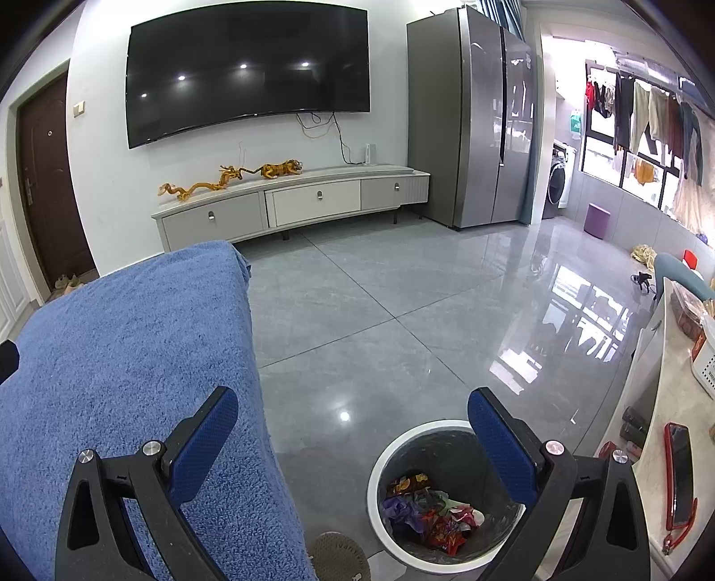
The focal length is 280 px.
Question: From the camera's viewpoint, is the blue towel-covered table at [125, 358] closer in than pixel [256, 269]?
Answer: yes

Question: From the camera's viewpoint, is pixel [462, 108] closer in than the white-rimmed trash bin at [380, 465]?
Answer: no

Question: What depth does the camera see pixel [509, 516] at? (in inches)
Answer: 10.8

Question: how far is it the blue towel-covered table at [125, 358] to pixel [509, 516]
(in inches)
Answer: 21.9

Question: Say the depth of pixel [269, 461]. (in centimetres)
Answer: 17.6

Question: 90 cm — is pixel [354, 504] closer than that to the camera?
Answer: yes

